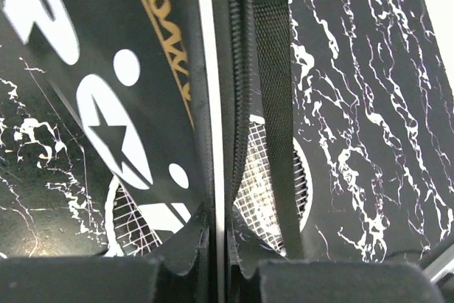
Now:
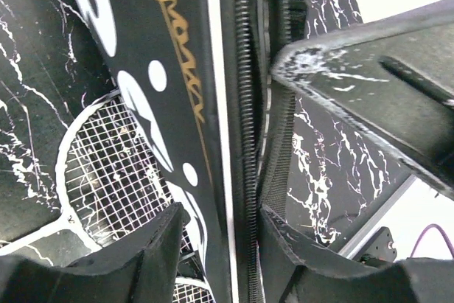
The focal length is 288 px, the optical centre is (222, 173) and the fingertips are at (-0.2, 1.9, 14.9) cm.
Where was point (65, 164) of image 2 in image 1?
[114, 201]
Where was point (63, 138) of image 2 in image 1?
[113, 177]
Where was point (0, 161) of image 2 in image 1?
[58, 199]
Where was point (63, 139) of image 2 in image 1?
[112, 178]
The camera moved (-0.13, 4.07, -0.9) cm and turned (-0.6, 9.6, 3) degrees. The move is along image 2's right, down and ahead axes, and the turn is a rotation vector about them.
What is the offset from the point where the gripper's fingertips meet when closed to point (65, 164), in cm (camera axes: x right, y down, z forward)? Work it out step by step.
Match in image 1: (114, 201)
Lens distortion: small
Corrected for the turn = (114, 201) rotated by (0.6, -9.6, -3) degrees = (57, 208)
Disparity in y = 208 - 164 = 44 px
Pixels from centre = 208 - 173 = 35 px
Depth = (focal length * move down - pixels from centre * move ahead) / disparity = (288 * 4.07 - 35 * (-0.9)) / 44 = (1172.16 - (-31.5)) / 44 = 1203.66 / 44 = 27.4 cm
Right of the camera = (x - centre x) * depth / focal length = (65 - 222) * 27.4 / 288 = -14.9 cm
Down from the camera = (y - centre y) * depth / focal length = (164 - 173) * 27.4 / 288 = -0.9 cm
From the fingertips = (right, down, depth) - fingertips = (-14.9, -0.9, 27.4) - (-0.2, 1.9, 14.9) = (-14.7, -2.8, 12.5) cm
Is that point where the fingertips would close? no
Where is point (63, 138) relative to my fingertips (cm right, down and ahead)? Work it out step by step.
Match in image 1: (113, 177)
Lens distortion: small
Corrected for the turn = (113, 177) rotated by (0.6, -9.6, -3) degrees = (54, 182)
Disparity in y = 182 - 138 = 44 px
Pixels from centre = 182 - 173 = 9 px
Depth = (focal length * move down - pixels from centre * move ahead) / disparity = (288 * 4.07 - 9 * (-0.9)) / 44 = (1172.16 - (-8.1)) / 44 = 1180.26 / 44 = 26.8 cm
Right of the camera = (x - centre x) * depth / focal length = (63 - 222) * 26.8 / 288 = -14.8 cm
Down from the camera = (y - centre y) * depth / focal length = (138 - 173) * 26.8 / 288 = -3.3 cm
From the fingertips = (right, down, depth) - fingertips = (-14.8, -3.3, 26.8) - (-0.2, 1.9, 14.9) = (-14.6, -5.2, 11.9) cm
Is that point where the fingertips would close? no
